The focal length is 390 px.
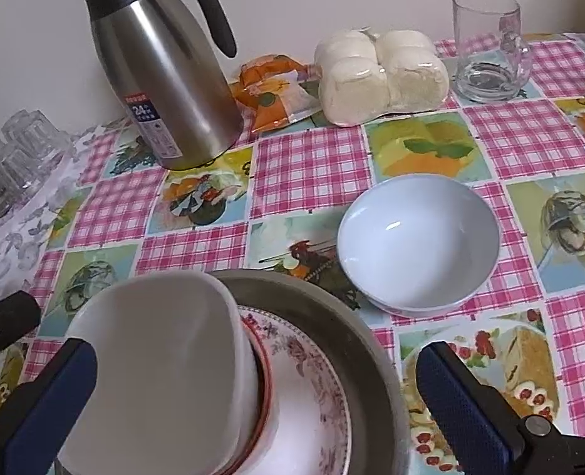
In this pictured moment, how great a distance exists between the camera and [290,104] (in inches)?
16.80

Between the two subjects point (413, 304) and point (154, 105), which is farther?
point (154, 105)

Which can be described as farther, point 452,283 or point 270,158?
point 270,158

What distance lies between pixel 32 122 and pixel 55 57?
12.4 centimetres

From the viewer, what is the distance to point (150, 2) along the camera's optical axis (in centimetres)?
31.9

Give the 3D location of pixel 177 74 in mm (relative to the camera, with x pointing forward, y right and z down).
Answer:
(370, -119, -173)

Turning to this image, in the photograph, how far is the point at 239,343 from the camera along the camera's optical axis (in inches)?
5.98

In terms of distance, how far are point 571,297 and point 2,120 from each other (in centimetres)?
93.6

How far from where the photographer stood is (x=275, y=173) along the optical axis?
0.402 meters

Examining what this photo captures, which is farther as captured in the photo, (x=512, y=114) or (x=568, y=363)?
(x=512, y=114)

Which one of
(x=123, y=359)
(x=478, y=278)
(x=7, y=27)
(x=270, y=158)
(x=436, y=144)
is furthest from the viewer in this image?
(x=7, y=27)

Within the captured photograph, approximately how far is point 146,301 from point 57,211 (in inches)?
16.19

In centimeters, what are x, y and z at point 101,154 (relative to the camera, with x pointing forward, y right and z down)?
(54.2, -29.7, -13.1)

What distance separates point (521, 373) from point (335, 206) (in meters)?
0.217

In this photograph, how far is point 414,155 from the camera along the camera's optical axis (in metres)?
0.365

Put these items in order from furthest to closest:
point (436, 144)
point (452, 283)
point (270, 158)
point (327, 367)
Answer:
point (270, 158), point (436, 144), point (452, 283), point (327, 367)

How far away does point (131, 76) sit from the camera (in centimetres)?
35.7

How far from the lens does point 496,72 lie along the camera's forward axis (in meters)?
0.359

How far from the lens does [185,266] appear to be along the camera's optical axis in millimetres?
361

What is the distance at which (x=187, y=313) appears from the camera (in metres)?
0.171

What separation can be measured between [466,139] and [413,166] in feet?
0.232

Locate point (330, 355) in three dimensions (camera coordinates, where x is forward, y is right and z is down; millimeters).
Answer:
(214, 23, 68)

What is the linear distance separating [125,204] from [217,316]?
33.2 centimetres
